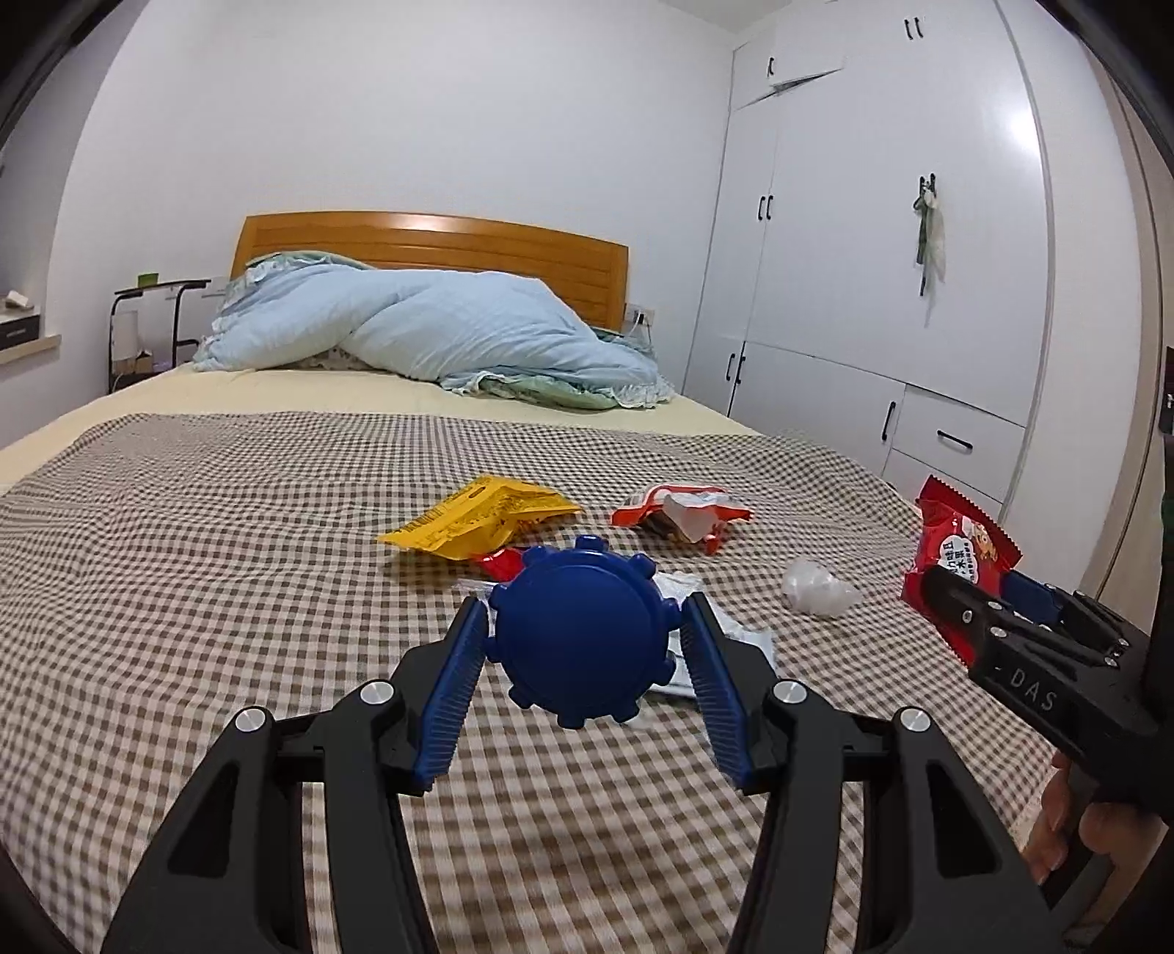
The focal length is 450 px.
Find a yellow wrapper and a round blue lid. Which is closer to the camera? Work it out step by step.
Yellow wrapper: at (478, 517), depth ≈ 34.4 cm
Round blue lid: at (582, 635), depth ≈ 10.9 cm
Comparison: 10.9 < 34.4
Closer to the camera: round blue lid
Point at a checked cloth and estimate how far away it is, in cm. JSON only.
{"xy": [219, 551], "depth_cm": 28.1}
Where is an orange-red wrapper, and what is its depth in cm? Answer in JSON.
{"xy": [682, 514], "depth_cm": 42.5}
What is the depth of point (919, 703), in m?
0.246
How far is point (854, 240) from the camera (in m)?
1.140
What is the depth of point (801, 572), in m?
0.370
